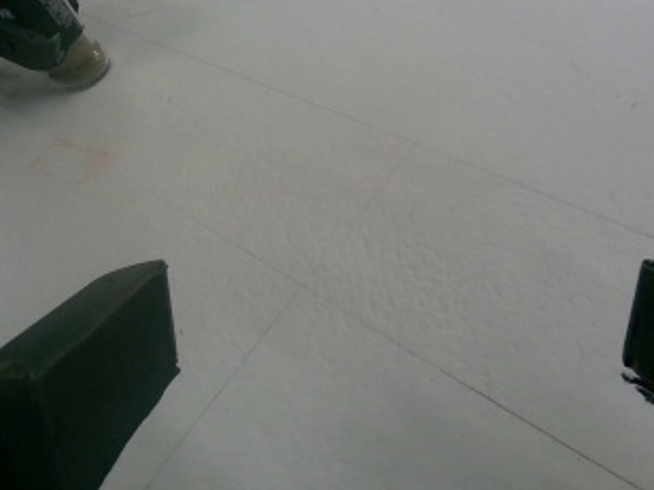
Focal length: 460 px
**Please tell me the depth of the point at <207, 376> as seen from the camera. Roughly is fine.**
7 in.

**What's the distance to the point at <215, 251> from the camera position? Roughly is fine.**
9 in.

**In terms of distance to the camera, which is greater: the point at <241, 264> or the point at <45, 83>?**
The point at <45, 83>.

